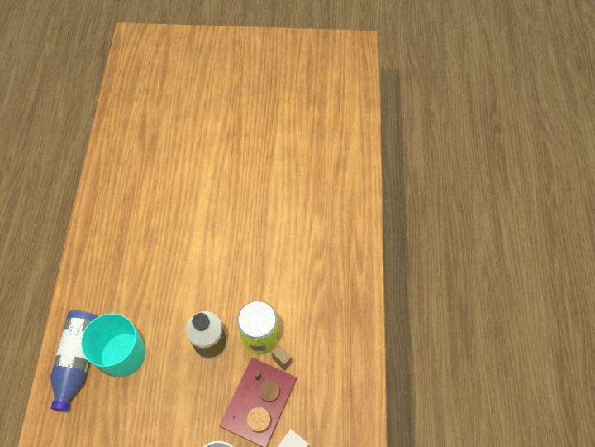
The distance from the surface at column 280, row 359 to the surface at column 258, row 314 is 0.098 m.
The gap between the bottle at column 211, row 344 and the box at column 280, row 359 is 0.093 m.
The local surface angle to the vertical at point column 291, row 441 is 90°.
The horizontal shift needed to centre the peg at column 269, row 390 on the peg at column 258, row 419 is 0.055 m.
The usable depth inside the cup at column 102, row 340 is 0.106 m.
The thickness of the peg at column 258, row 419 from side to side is 0.042 m.
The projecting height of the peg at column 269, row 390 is 0.014 m.
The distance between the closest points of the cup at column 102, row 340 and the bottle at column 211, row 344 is 0.089 m.
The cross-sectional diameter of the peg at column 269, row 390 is 0.038 m.
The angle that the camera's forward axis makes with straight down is 27°.
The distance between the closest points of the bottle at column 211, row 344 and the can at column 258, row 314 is 0.029 m.
